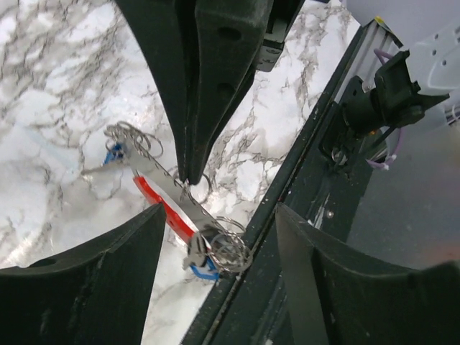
If this image were a map with north pointing up, which of the black frame rail @ [316, 144] or the blue-headed key @ [205, 269] would lie further north? Answer: The black frame rail.
Suppose the black frame rail @ [316, 144] gets packed so it sits right over the blue-headed key @ [205, 269]. In the photo, does the black frame rail @ [316, 144] move right or left? Answer: Left.
To nest the blue-headed key @ [205, 269] onto the black frame rail @ [316, 144], which horizontal direction must the blue-headed key @ [205, 269] move as the camera sees it: right or left? Answer: Right.
Does the black frame rail @ [316, 144] fall short of being as far from the camera as the blue-headed key @ [205, 269]? Answer: No.
